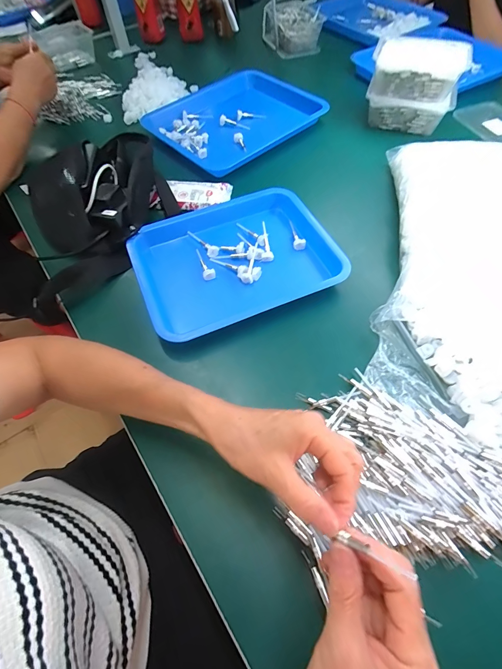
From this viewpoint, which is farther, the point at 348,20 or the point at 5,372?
the point at 348,20

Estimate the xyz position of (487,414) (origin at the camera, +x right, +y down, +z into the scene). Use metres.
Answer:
(0.262, 0.089, 0.359)

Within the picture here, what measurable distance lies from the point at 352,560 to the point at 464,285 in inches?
15.75

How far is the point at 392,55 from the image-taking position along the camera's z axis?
2.013ft

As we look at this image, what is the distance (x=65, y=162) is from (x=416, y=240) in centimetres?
58.8

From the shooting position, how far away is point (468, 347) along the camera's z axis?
0.411 m

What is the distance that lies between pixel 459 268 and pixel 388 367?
0.196 metres

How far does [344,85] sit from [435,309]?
0.737m

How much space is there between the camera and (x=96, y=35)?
888mm

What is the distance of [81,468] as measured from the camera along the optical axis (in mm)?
500

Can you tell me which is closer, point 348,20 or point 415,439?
point 415,439

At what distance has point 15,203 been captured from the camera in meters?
0.585

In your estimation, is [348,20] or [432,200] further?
[348,20]

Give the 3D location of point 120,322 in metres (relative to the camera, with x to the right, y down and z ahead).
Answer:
(-0.209, -0.019, 0.518)

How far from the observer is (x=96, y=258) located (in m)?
0.502

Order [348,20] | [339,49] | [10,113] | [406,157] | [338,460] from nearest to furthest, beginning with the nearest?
[338,460] → [406,157] → [10,113] → [339,49] → [348,20]

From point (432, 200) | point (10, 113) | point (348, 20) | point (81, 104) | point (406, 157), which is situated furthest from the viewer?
point (348, 20)

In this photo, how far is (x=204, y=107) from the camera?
0.724 meters

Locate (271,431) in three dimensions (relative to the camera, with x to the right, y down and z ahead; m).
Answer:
(0.015, 0.073, 0.243)

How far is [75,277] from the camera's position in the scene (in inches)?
18.51

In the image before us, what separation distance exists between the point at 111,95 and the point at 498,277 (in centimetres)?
90.8

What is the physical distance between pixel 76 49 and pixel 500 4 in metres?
1.354

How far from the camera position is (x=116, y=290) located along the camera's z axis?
48.4 cm
